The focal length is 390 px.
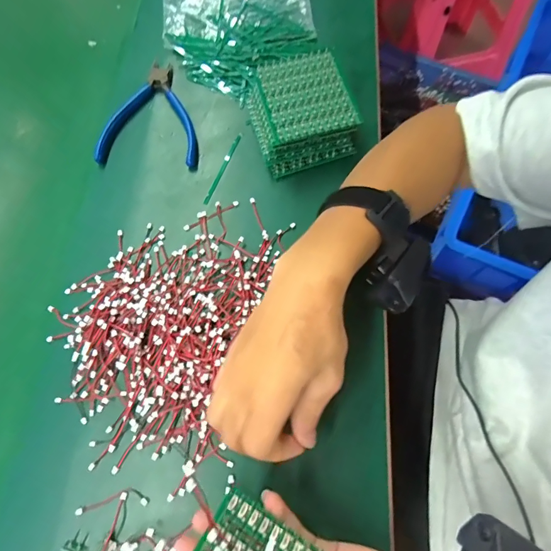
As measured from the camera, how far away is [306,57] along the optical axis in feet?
1.245

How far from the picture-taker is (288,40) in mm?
465

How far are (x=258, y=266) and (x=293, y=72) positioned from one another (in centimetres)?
19.2

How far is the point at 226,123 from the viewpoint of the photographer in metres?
0.424

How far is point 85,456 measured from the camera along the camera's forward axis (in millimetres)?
306

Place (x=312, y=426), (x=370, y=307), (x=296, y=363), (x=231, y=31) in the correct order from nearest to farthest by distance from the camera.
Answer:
(x=296, y=363) < (x=312, y=426) < (x=370, y=307) < (x=231, y=31)

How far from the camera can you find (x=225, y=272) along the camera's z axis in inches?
14.02

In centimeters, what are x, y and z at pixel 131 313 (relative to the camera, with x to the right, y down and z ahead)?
(-12.4, 3.3, 33.4)

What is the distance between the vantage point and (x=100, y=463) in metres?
0.303

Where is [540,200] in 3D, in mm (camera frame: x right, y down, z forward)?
(213, -60, 311)

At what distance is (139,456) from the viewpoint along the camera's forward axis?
1.001 feet

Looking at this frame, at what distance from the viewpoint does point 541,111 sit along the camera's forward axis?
291mm

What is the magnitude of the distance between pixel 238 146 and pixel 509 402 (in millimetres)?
370

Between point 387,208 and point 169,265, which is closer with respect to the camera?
point 387,208

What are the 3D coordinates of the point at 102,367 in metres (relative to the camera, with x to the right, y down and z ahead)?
(-0.144, 0.077, 0.324)

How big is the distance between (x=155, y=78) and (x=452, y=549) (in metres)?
0.592

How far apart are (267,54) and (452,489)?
52.8 centimetres

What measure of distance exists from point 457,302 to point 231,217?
34.6cm

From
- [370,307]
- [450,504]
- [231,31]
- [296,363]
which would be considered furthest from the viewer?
[231,31]

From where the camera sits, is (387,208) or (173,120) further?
(173,120)

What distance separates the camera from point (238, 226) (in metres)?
0.380

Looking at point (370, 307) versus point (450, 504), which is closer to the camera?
point (370, 307)

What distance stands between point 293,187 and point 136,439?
0.271 meters
